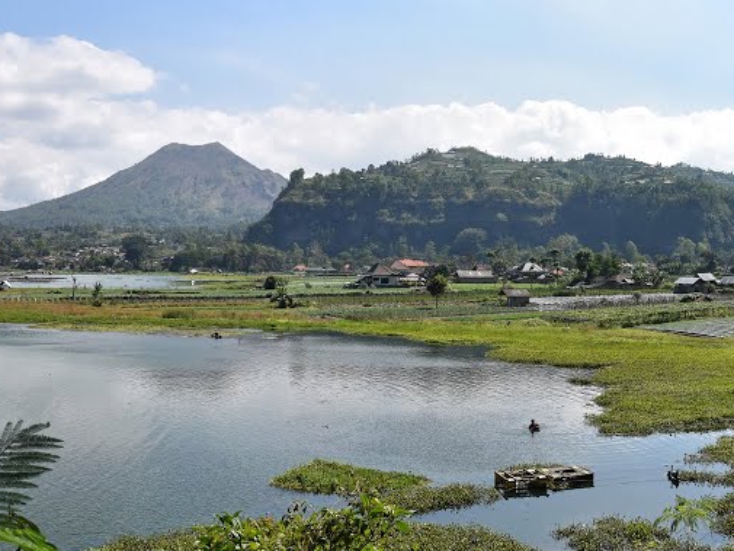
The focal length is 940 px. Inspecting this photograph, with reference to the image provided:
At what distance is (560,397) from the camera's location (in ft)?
167

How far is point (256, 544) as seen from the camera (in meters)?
8.81

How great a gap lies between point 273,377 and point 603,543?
1310 inches

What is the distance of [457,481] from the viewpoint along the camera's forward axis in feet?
106

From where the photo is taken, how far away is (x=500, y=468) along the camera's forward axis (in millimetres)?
34343

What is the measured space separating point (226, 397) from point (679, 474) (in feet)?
77.9

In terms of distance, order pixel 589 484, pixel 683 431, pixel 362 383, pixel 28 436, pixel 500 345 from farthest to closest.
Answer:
1. pixel 500 345
2. pixel 362 383
3. pixel 683 431
4. pixel 589 484
5. pixel 28 436

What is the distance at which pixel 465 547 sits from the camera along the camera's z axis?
24.7m

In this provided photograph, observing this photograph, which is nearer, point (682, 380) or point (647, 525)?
point (647, 525)

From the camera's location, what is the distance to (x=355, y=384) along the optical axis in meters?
54.4

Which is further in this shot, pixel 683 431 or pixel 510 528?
pixel 683 431

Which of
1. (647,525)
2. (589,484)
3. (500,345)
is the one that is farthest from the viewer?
(500,345)

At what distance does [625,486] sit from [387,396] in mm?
19177

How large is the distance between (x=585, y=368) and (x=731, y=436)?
927 inches

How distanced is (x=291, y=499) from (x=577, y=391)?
2743 centimetres

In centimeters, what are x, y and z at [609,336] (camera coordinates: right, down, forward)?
(1969, 503, 8060)

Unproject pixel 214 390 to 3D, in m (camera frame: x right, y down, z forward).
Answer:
(-8.45, 6.37, 51.23)

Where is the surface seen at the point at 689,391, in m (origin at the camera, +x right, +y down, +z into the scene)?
(16.40, 6.00, 50.99)

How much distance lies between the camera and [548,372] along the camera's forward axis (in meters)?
61.2

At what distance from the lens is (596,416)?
45082mm

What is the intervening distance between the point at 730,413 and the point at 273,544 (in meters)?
38.8

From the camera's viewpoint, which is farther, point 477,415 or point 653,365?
point 653,365

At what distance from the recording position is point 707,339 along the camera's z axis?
78.9 metres
